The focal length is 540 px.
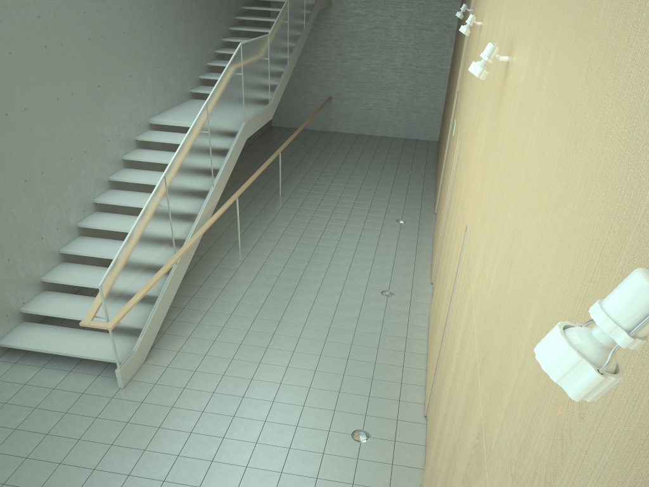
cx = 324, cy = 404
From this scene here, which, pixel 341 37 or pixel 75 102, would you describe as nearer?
pixel 75 102

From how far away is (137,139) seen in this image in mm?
8120

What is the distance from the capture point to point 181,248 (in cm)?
641

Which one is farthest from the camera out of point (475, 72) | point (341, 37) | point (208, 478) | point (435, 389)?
point (341, 37)

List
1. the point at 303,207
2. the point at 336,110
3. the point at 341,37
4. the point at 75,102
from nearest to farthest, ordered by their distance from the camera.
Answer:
the point at 75,102 < the point at 303,207 < the point at 341,37 < the point at 336,110

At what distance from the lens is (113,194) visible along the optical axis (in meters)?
7.46

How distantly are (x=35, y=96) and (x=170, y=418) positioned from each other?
3966 mm

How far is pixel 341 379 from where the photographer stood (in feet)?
19.5

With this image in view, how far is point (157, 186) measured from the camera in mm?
5767

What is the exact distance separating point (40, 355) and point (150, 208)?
2.06m

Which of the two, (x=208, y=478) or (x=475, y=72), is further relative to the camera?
(x=208, y=478)

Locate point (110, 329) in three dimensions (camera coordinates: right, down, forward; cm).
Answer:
(-198, -70, 498)

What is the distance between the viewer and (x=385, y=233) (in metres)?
9.36

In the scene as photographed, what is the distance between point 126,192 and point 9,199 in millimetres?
2041

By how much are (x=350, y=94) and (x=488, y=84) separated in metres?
12.0

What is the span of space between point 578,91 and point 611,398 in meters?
1.07

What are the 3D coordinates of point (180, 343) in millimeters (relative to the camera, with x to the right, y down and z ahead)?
(-1706, -726, 6373)

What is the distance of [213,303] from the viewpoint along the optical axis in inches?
282

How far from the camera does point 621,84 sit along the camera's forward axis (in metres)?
1.23

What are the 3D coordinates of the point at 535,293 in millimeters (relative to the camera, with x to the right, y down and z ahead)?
(677, -356, 1729)

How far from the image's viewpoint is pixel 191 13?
368 inches

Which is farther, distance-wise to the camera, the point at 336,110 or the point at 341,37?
the point at 336,110

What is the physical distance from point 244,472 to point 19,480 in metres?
1.91
